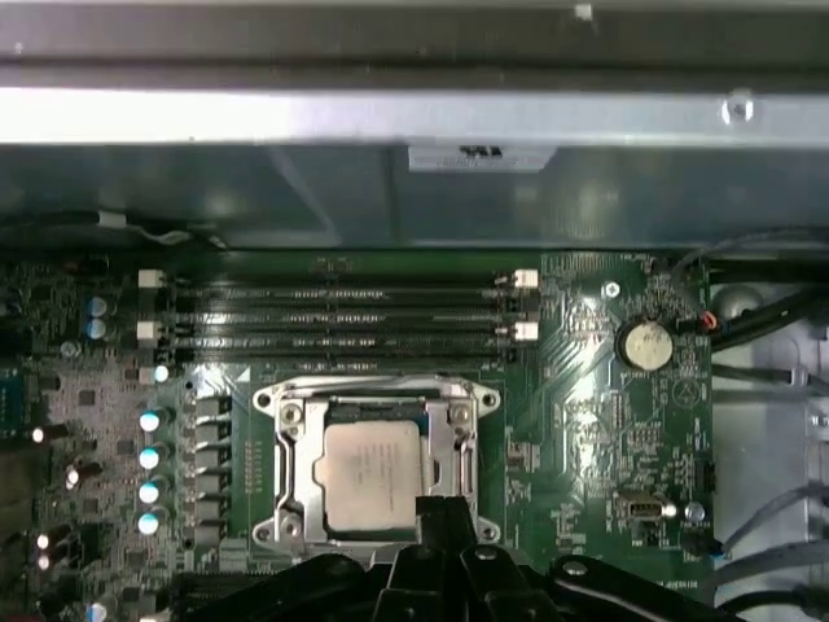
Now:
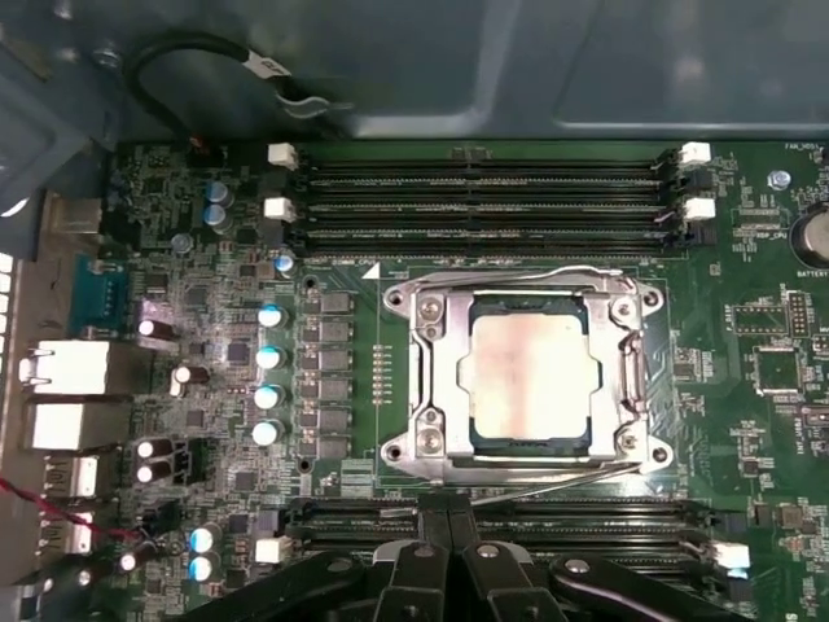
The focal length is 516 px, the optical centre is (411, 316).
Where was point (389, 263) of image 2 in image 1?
[259, 367]
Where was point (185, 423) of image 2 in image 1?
[82, 510]
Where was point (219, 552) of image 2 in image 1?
[116, 617]
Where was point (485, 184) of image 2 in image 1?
[343, 298]
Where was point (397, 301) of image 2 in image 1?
[264, 403]
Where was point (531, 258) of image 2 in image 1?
[386, 362]
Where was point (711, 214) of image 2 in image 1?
[535, 335]
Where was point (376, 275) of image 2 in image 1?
[247, 378]
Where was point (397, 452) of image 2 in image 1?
[266, 533]
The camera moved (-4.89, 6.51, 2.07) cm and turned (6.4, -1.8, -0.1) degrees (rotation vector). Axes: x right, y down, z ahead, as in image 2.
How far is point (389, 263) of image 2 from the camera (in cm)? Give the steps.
Match in image 1: (259, 367)
Lens distortion: small
Corrected for the turn = (259, 367) rotated by (-6.4, 1.8, 0.1) degrees = (274, 425)
Parallax in y = 425 - 263 = 162 px
Pixels from centre = 425 - 316 = 109 px
Depth = (focal length · move down - pixels from centre · move ahead) / parallax = (516 · 6.51 - 109 · 2.07) / 162 = (3359.16 - 225.63) / 162 = 3133.53 / 162 = 19.3 cm
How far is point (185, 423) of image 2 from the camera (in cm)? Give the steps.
Match in image 1: (82, 510)
Lens distortion: small
Corrected for the turn = (82, 510) rotated by (-6.4, 1.8, 0.1) degrees = (88, 574)
Parallax in y = 574 - 423 = 151 px
Pixels from centre = 574 - 316 = 258 px
Depth = (focal length · move down - pixels from centre · move ahead) / parallax = (516 · 6.51 - 258 · 2.07) / 151 = (3359.16 - 534.06) / 151 = 2825.1 / 151 = 18.7 cm
